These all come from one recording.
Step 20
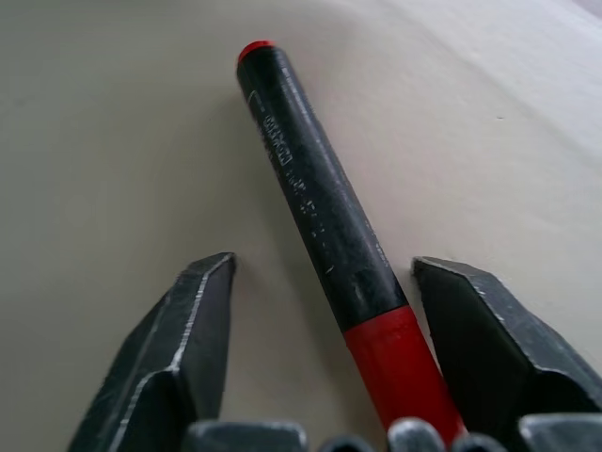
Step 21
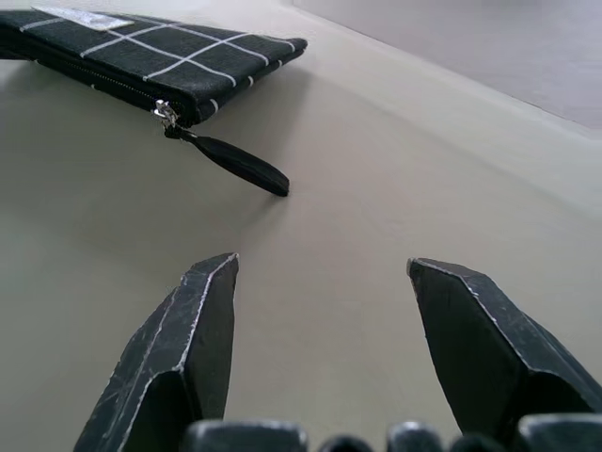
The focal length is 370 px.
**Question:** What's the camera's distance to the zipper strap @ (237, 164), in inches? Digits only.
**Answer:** 6.7

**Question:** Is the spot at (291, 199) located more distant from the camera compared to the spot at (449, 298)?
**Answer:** yep

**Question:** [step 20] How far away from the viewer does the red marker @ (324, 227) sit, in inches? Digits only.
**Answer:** 3.7

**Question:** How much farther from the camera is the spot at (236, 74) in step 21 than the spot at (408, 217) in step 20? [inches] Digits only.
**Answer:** 2.7

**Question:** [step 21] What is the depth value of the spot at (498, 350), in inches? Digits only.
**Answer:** 2.5

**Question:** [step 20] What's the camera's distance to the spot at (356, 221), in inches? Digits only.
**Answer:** 3.7

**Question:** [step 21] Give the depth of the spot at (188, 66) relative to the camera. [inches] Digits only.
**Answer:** 7.0

